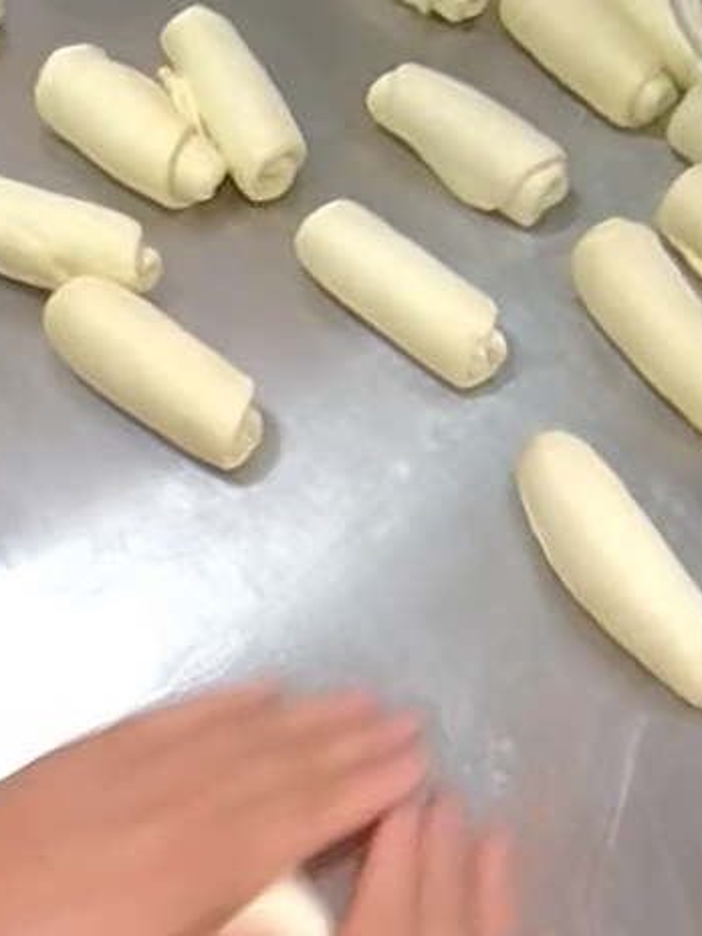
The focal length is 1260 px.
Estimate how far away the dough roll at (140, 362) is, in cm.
47.1
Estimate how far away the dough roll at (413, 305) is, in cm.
49.6
